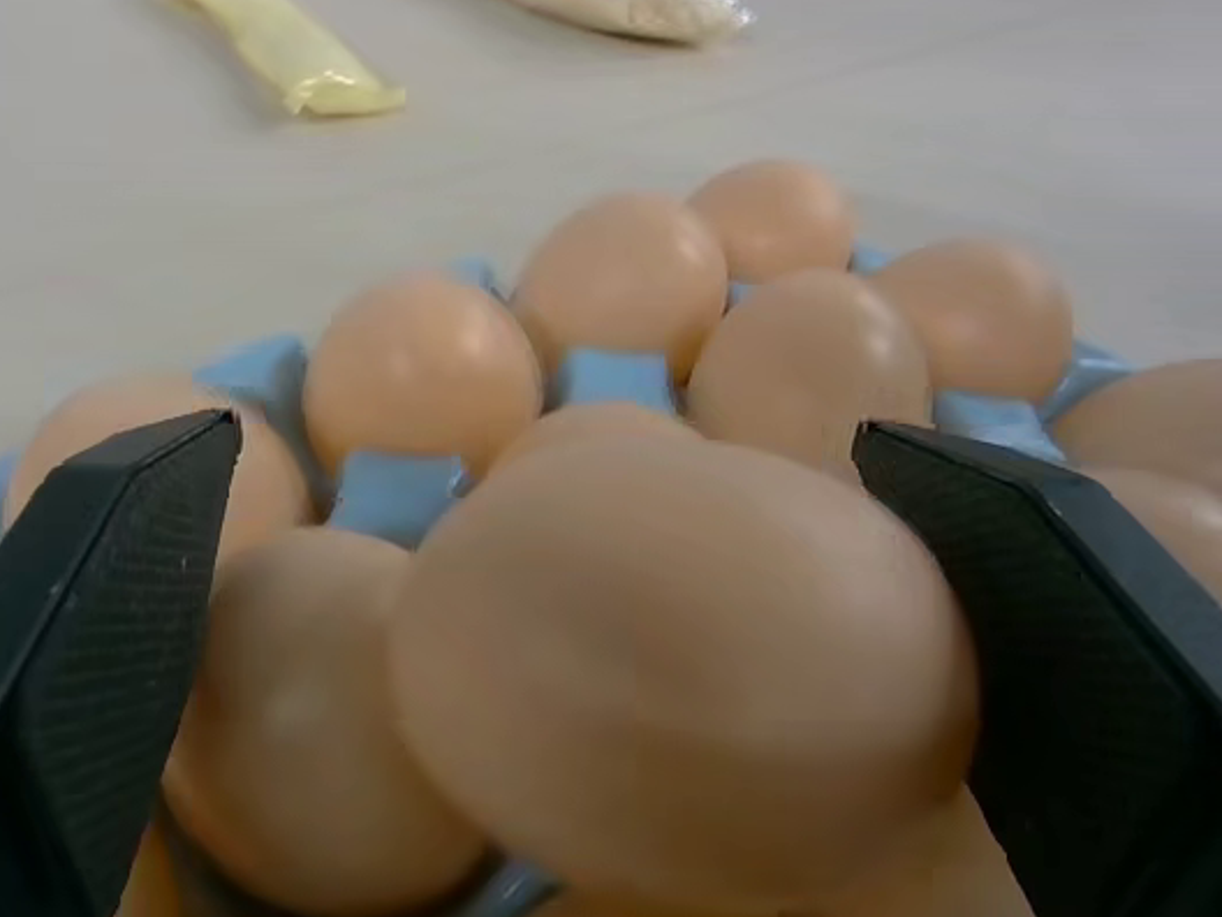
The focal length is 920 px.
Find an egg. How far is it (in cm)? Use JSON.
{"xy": [686, 670], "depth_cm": 6.3}
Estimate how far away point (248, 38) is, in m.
0.36
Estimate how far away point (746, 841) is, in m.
0.06
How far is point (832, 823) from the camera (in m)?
0.06
